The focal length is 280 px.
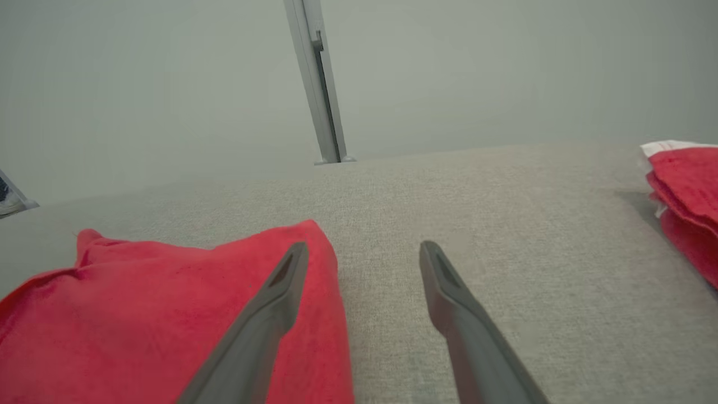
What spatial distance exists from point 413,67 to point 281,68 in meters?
0.268

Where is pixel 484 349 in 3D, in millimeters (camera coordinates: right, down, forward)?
(30, 30, 66)

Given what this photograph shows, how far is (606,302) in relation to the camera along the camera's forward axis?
146 mm

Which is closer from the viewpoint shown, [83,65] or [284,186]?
[284,186]

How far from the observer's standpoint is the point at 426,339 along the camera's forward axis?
14.2cm

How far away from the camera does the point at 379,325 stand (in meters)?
0.151

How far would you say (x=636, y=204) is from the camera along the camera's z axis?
208 millimetres

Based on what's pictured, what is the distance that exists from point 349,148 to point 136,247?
0.534 meters

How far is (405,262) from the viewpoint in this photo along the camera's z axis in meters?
0.186

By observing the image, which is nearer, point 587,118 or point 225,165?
point 587,118

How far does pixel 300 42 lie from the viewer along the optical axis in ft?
1.785

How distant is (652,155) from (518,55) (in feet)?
1.441

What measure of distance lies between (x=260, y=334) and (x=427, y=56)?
608 mm

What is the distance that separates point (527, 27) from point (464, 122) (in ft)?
0.630

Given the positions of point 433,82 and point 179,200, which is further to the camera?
point 433,82

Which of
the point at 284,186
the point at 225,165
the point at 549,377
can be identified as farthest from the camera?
the point at 225,165

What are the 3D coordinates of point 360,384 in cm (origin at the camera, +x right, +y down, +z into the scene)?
(0.1, 7.5, 12.8)

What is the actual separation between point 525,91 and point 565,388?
0.609 metres

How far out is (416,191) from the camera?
0.263 meters

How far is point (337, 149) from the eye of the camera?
68.0 centimetres

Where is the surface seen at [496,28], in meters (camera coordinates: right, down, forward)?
(0.255, -0.358, 0.499)

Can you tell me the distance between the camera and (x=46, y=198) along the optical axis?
0.815 m

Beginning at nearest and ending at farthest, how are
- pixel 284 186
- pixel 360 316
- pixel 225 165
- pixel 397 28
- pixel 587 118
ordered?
1. pixel 360 316
2. pixel 284 186
3. pixel 397 28
4. pixel 587 118
5. pixel 225 165
